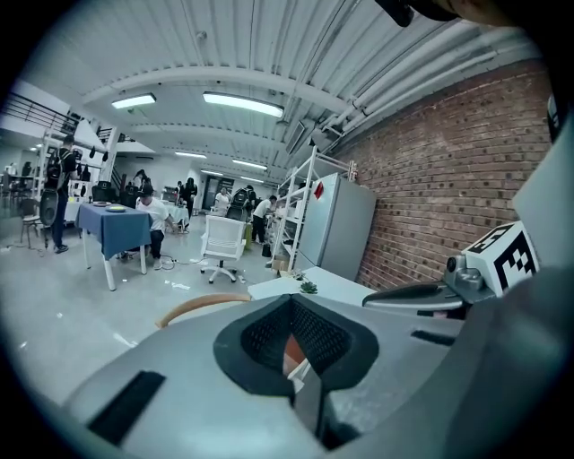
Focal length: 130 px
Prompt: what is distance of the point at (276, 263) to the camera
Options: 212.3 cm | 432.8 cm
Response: 212.3 cm

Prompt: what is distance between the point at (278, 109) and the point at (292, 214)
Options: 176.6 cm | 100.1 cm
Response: 176.6 cm

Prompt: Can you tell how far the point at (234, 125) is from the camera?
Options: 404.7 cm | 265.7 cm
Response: 265.7 cm

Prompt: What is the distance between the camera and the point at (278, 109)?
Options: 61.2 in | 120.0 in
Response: 61.2 in

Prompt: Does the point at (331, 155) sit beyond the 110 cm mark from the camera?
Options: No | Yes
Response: Yes

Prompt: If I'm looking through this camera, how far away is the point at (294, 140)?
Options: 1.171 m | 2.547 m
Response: 2.547 m

